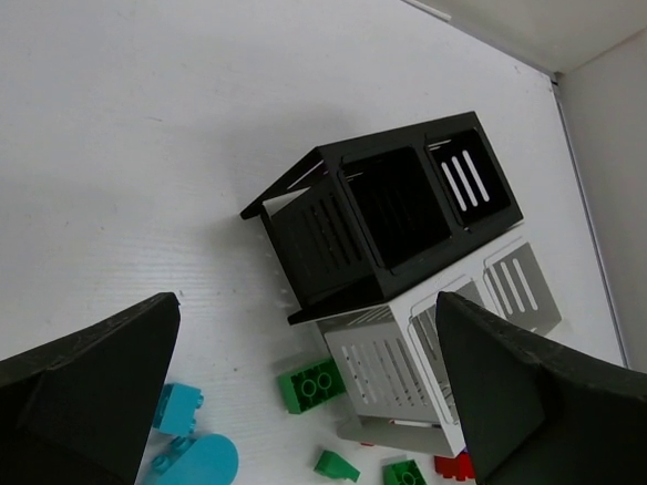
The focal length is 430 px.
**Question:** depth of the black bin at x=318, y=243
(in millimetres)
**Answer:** Estimated at 325 mm.

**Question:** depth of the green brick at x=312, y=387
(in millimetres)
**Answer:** Estimated at 350 mm.

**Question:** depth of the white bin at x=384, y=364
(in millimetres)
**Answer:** Estimated at 312 mm.

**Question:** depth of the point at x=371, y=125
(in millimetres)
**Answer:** Estimated at 506 mm.

